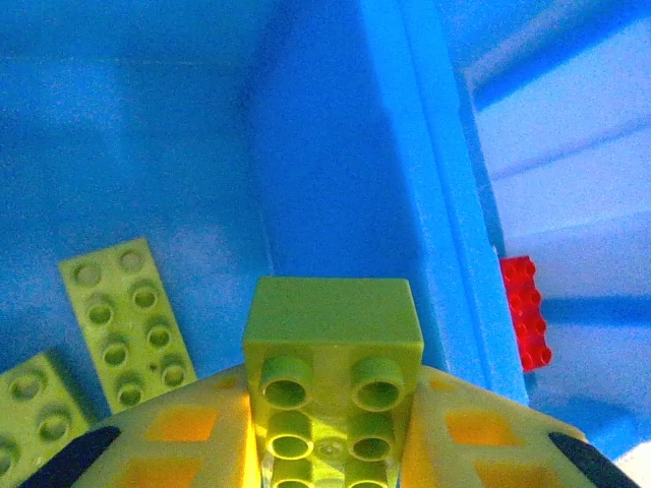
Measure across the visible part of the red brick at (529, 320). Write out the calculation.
Physical span ~ 6.3 cm
Opposite edges: (516, 257), (539, 368)
Span in the image = sqrt((539 - 516)**2 + (368 - 257)**2) = 113 px
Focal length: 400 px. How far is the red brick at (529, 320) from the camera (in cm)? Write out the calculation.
Distance = focal length * physical span / span in the image = 400 * 6.3 / 113 = 22.3 cm
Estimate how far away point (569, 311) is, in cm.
21.6
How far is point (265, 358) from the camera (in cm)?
7.0
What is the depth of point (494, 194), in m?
0.249
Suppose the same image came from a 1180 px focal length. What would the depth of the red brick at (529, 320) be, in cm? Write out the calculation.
Distance = focal length * physical span / span in the image = 1180 * 6.3 / 113 = 65.8 cm
